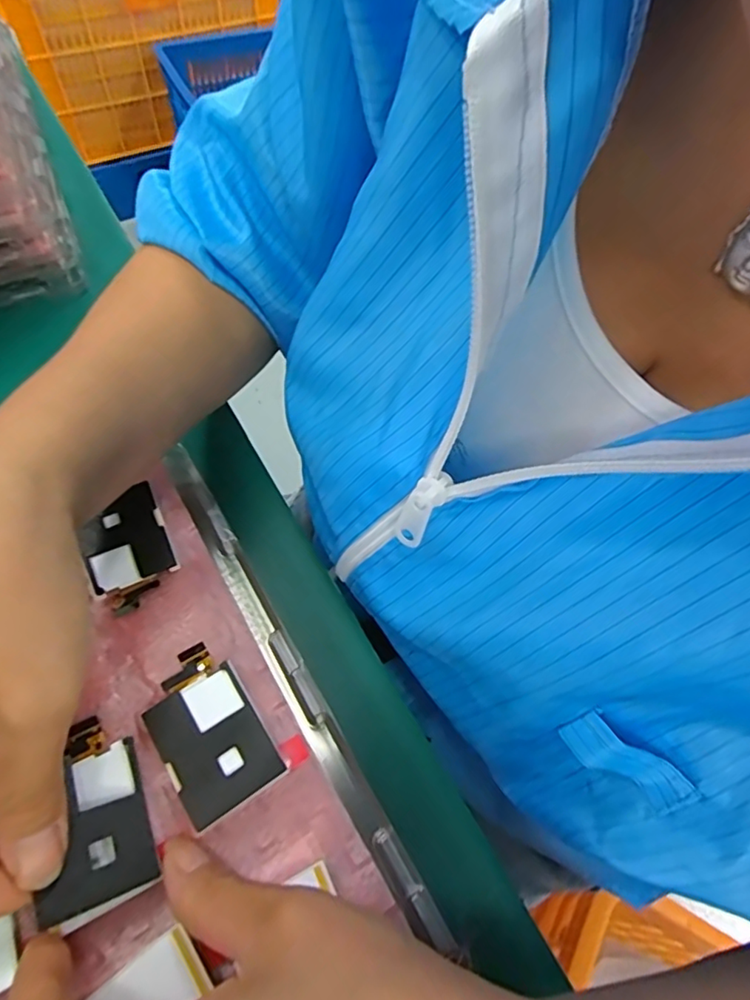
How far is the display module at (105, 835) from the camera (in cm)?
18.7
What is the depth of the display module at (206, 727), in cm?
20.7
